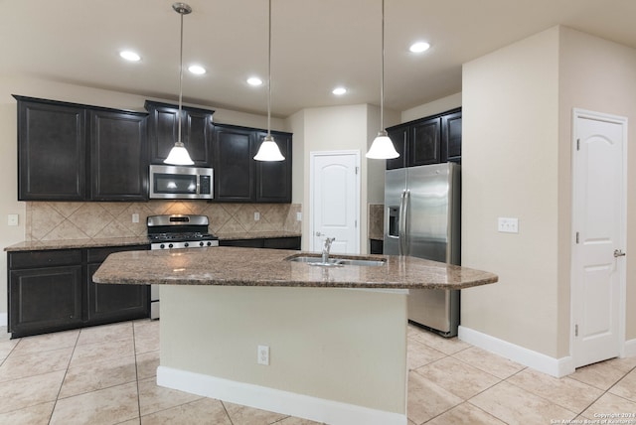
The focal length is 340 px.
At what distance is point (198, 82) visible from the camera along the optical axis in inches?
153

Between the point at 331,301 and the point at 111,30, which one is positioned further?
the point at 111,30

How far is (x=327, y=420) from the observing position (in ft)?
6.77

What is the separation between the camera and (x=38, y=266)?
3369 millimetres

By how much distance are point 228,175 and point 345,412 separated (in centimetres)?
339

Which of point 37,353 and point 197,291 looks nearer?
point 197,291

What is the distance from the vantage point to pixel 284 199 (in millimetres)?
5098

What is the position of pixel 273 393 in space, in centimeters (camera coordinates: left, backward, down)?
(28, -218, 116)

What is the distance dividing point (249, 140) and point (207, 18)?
226 cm

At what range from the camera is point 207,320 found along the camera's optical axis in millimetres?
2324

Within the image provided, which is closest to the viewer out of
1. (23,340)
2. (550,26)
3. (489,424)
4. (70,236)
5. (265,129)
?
(489,424)

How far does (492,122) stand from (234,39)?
239 centimetres

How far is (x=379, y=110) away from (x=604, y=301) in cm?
321

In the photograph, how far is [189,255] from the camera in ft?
8.26

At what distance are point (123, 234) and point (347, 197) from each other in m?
2.87

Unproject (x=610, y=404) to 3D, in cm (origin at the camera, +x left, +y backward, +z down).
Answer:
(-193, -226, 127)

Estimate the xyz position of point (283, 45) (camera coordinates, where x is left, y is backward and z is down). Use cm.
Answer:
(30, -300, -147)

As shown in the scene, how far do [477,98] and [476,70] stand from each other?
268 mm

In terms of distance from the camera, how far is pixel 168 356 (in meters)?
2.43

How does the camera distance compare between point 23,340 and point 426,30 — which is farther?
point 23,340

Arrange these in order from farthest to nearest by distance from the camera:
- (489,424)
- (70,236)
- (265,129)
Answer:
(265,129), (70,236), (489,424)

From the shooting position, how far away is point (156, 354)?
3.01 meters

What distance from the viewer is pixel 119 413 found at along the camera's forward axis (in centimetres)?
214
